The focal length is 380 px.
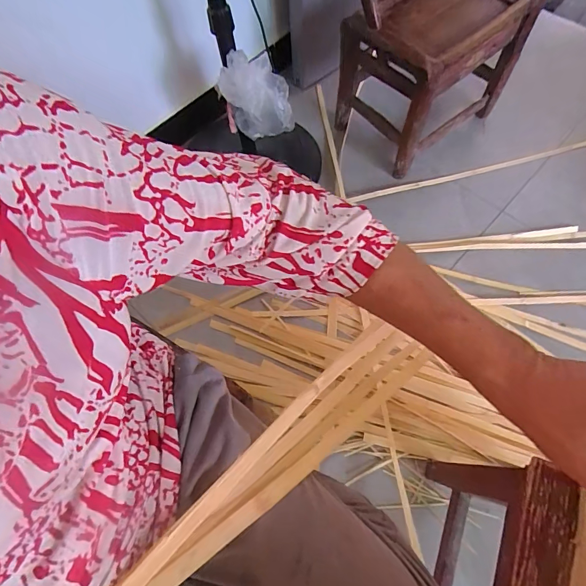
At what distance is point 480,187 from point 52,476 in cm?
107.3

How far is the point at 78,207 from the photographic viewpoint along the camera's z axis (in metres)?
0.198

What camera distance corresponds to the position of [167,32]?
0.890 meters

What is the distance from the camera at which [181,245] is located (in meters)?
0.250

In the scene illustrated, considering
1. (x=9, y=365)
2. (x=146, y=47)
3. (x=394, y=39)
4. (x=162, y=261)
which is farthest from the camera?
(x=146, y=47)

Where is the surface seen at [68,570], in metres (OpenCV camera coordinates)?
(-0.148, 0.184, 0.254)

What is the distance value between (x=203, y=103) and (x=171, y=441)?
3.180 feet

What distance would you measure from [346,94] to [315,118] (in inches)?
4.43

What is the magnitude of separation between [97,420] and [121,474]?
51mm

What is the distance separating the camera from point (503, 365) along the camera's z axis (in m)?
0.232

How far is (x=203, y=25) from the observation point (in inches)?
30.69

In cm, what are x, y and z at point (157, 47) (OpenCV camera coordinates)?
(-33.1, -60.0, 94.0)

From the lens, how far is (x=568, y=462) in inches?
8.38

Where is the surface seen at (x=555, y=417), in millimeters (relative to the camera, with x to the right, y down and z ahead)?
(146, 69, 213)

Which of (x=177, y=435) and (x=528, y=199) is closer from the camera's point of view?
(x=177, y=435)

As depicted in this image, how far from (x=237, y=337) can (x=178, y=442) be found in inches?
20.55

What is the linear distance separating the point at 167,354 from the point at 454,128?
104.7cm

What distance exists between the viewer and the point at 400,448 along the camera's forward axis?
0.755m

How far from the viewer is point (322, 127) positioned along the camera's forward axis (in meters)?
1.142

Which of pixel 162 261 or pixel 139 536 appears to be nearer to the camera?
pixel 162 261

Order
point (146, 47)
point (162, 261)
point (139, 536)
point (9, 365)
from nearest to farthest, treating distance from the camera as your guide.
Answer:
point (9, 365), point (162, 261), point (139, 536), point (146, 47)

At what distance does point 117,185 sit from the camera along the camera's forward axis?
0.208 m
